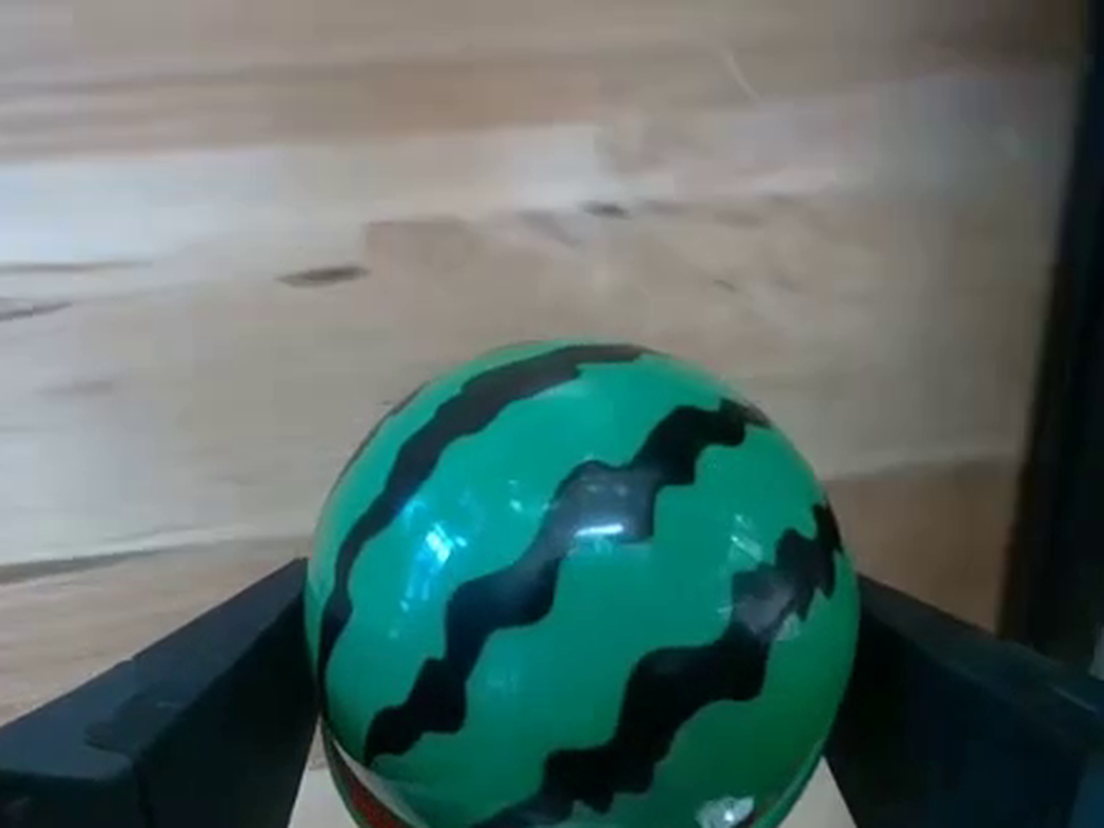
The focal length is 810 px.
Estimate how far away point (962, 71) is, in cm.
11.3
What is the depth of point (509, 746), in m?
0.07
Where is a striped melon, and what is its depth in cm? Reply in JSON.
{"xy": [587, 614], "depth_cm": 6.8}
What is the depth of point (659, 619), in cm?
6.8
